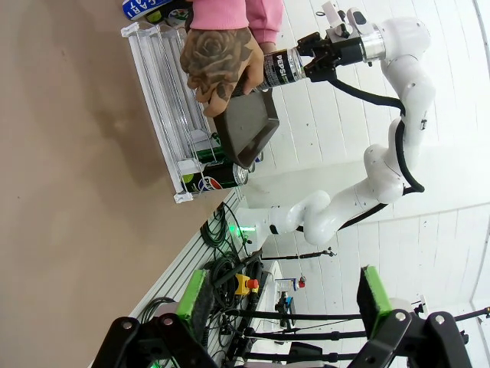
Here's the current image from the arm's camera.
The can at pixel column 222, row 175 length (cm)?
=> around 13.6 centimetres
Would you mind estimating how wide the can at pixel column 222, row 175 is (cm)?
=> Approximately 5.0 centimetres.
